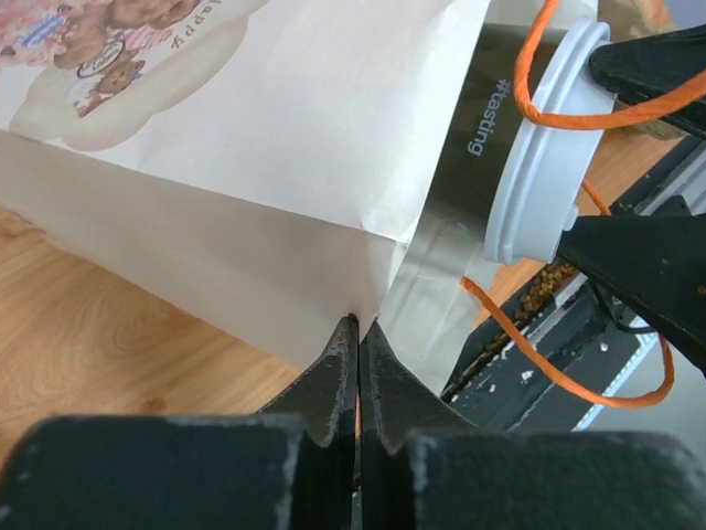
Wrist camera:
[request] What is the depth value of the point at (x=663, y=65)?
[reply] Around 13 cm
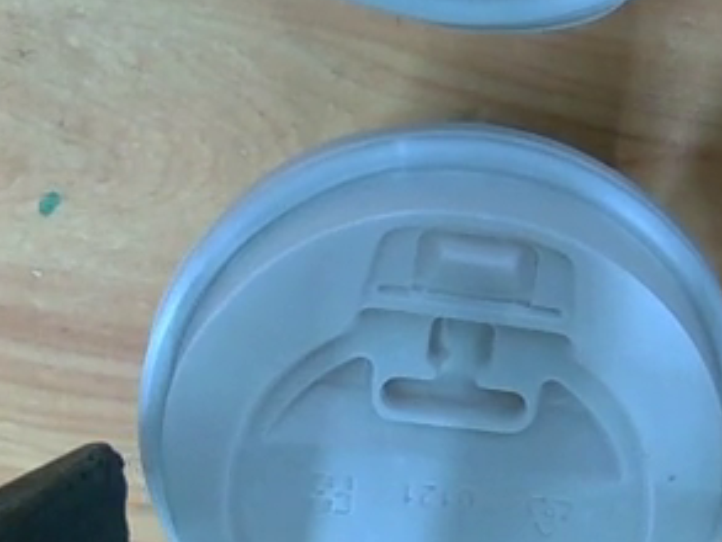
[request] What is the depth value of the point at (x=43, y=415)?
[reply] Around 26 cm
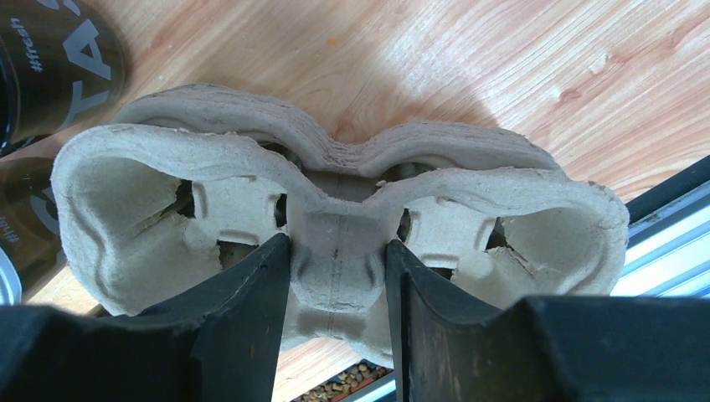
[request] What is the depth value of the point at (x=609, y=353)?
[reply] Around 3 cm
